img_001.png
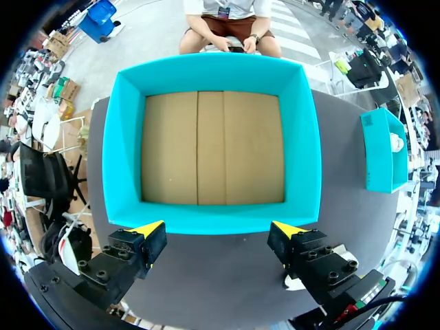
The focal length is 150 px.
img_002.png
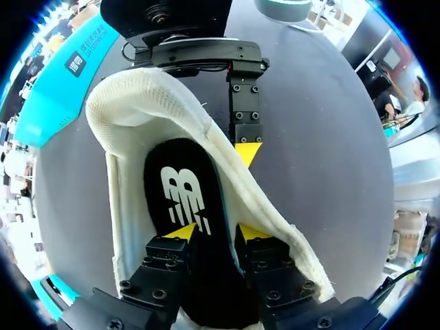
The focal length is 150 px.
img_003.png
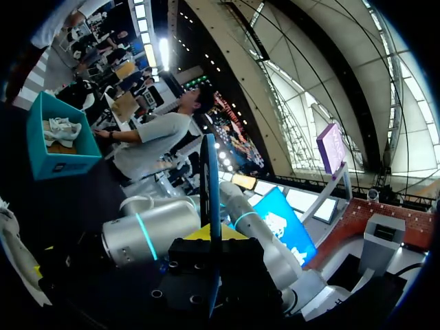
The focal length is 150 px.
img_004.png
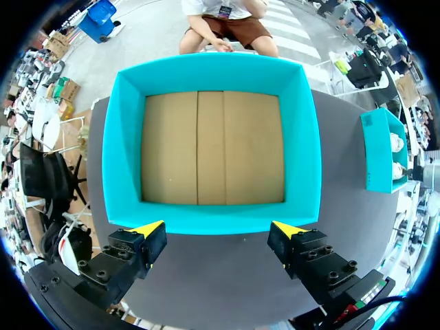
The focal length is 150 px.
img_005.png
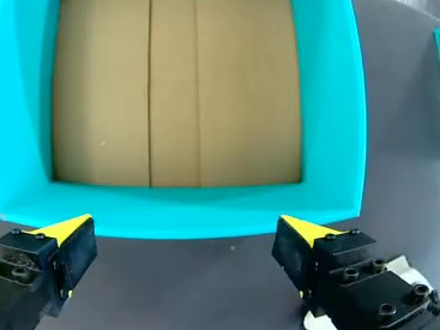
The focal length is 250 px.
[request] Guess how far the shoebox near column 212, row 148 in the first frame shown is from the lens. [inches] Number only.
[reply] 13.1
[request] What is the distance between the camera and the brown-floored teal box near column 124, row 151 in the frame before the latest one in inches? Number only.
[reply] 10.3
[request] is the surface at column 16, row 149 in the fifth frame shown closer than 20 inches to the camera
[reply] Yep.
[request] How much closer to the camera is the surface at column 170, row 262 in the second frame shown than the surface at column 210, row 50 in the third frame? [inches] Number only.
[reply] 202.1
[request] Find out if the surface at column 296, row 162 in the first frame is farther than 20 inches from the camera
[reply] Nope.
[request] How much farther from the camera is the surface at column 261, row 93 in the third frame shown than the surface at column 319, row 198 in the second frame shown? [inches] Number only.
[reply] 220.8
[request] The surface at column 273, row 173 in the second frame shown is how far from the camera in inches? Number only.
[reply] 5.7
